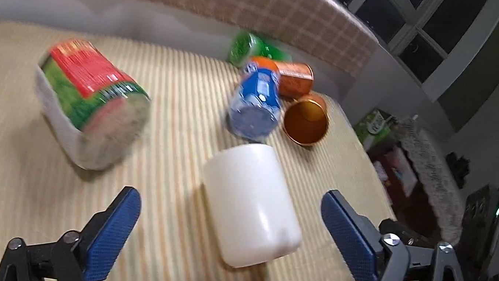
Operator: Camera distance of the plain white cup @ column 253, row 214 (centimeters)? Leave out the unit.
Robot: 15.9
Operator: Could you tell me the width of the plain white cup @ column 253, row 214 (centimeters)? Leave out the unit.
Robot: 6.7
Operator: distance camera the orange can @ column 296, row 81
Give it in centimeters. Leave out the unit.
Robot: 37.5
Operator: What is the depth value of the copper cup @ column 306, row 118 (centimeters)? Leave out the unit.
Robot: 36.9
